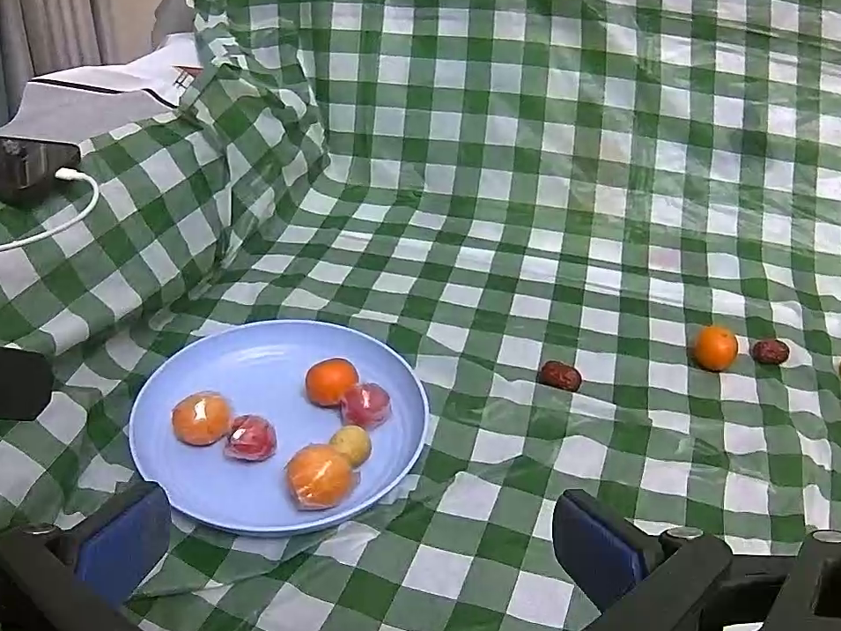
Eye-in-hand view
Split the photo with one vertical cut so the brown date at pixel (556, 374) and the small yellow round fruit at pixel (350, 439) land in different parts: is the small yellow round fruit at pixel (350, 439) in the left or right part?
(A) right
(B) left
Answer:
(B) left
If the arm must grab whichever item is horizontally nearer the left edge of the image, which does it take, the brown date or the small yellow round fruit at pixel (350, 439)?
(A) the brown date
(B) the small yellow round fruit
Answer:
(B) the small yellow round fruit
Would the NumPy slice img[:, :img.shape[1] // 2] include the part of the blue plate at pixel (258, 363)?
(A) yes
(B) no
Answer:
(A) yes
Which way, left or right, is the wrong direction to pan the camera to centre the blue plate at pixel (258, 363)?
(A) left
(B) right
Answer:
(B) right
